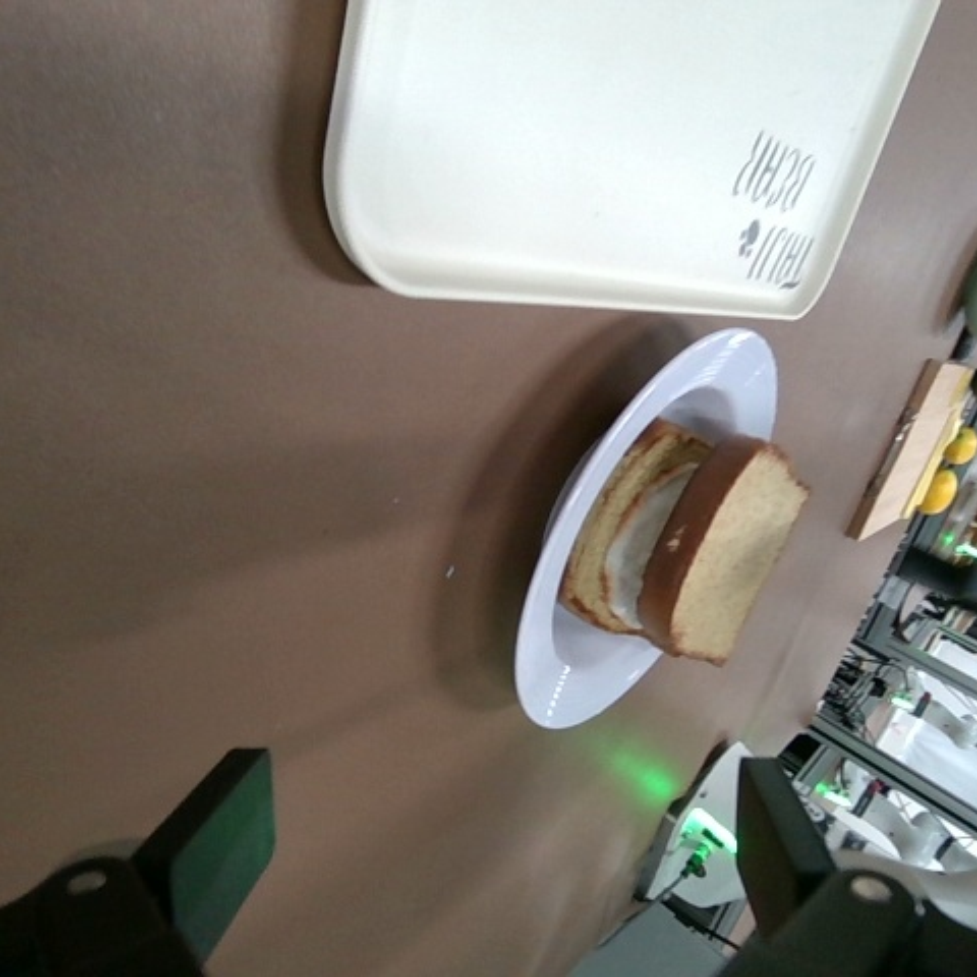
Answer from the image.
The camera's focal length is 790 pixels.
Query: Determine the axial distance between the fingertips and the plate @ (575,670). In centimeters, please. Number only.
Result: 23.5
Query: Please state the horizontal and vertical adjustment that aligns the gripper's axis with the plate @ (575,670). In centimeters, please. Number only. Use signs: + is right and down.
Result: (2.0, 4.7)
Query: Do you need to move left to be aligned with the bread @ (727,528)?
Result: no
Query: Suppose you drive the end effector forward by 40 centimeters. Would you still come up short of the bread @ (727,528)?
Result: no
